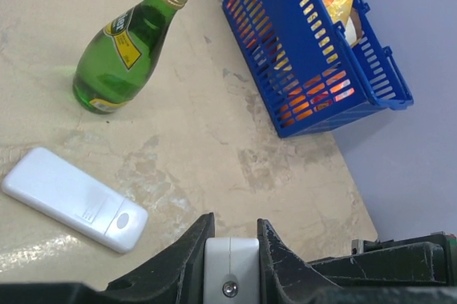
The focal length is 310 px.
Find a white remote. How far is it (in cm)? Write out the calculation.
Location: (43, 180)
Opposite edges: (63, 223), (89, 175)
Size in the image = √((89 − 63)² + (223 − 175)²) = 55 px
Actual size ≈ 5.4 cm
Distance from the camera = focal length × actual size ÷ size in the image = 310 × 5.4 ÷ 55 = 30.4 cm
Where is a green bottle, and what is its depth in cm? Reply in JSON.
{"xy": [118, 62], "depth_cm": 30.6}
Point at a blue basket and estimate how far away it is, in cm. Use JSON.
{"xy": [320, 84], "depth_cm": 55.2}
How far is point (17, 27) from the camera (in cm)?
34.6
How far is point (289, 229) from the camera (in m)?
0.552
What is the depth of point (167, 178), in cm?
41.3
